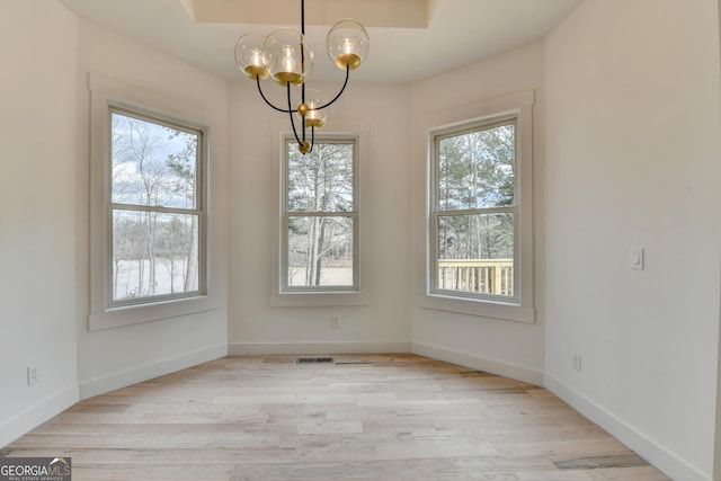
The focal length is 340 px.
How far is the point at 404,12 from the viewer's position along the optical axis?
2.54 metres

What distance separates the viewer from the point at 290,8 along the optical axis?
8.25 ft

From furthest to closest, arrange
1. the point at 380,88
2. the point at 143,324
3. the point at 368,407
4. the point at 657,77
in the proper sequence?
the point at 380,88 > the point at 143,324 > the point at 368,407 > the point at 657,77

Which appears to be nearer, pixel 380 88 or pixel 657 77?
pixel 657 77

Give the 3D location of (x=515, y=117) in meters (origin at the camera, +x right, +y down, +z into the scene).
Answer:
(1.28, -1.02, 2.85)

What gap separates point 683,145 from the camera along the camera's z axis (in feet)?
5.29

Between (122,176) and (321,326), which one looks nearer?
(122,176)

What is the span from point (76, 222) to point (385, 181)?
8.14 feet

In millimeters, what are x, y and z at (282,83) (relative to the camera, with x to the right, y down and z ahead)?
(-342, -684, 1502)

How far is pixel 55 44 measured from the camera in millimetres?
2258

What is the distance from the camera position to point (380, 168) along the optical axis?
3.37m

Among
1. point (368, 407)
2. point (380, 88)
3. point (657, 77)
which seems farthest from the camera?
point (380, 88)

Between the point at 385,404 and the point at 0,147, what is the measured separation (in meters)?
2.75

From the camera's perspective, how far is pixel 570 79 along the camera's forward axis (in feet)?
7.89

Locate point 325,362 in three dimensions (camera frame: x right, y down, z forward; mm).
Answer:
(-329, 1129, 3193)

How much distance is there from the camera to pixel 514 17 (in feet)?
7.92

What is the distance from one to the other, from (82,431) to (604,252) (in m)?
3.32

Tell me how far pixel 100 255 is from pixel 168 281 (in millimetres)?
582

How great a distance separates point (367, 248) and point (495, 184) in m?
1.29

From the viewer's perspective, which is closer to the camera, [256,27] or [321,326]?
[256,27]

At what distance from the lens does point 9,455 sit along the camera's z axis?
71.7 inches

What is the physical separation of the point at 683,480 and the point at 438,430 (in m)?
1.14

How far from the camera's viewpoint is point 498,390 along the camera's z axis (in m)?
2.62
